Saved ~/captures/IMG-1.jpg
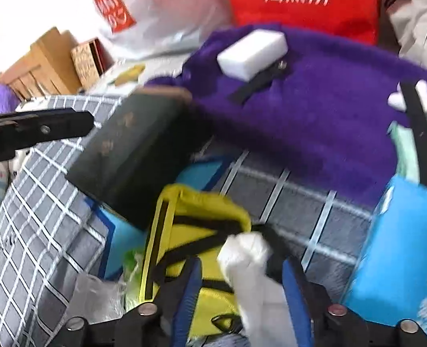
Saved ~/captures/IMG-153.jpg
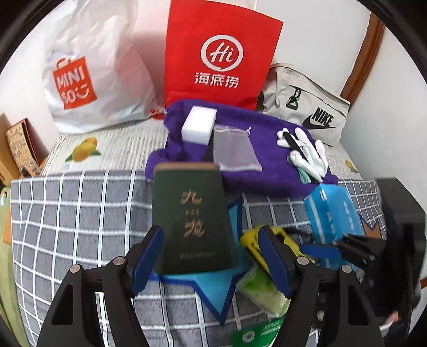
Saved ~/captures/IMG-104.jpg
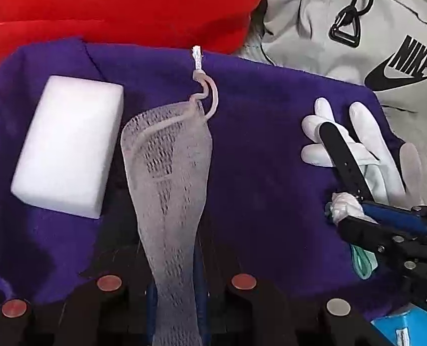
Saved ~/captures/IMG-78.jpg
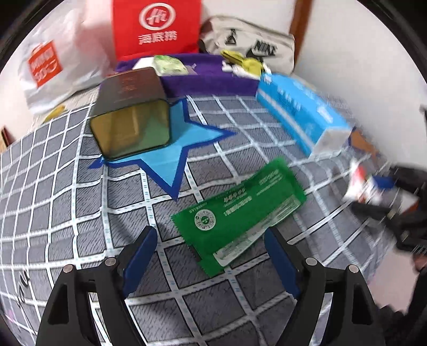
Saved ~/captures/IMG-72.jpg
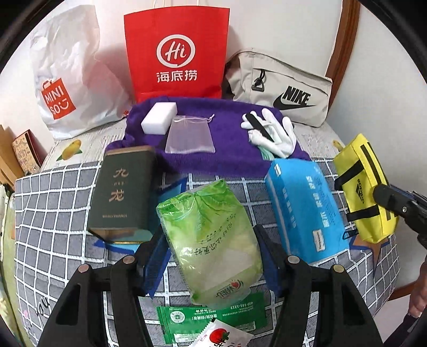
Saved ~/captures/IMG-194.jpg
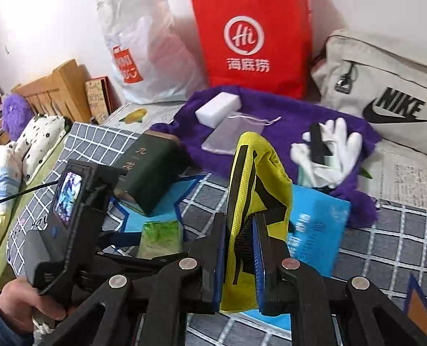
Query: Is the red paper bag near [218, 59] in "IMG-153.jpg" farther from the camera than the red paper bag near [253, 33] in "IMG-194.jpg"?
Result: no
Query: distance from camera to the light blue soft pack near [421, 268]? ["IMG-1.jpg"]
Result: 8 centimetres
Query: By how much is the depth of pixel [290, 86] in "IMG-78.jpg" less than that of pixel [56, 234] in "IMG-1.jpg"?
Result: 4 centimetres
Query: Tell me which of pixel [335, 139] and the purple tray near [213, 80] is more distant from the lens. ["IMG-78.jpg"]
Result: the purple tray near [213, 80]
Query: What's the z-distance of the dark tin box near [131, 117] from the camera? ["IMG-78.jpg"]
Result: 13 centimetres
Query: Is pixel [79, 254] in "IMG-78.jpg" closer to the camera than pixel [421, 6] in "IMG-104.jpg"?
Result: yes
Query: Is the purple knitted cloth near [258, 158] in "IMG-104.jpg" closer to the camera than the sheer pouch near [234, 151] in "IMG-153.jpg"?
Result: yes
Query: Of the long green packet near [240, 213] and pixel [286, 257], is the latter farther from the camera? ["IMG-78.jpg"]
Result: no
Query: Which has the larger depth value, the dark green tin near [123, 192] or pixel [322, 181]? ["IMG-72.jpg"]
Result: pixel [322, 181]
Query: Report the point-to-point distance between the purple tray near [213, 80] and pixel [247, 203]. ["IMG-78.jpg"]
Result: 21 centimetres
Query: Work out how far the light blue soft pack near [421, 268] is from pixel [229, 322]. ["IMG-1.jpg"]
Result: 11 centimetres
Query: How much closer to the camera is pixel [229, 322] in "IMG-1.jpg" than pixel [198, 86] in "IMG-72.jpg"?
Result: 22 centimetres
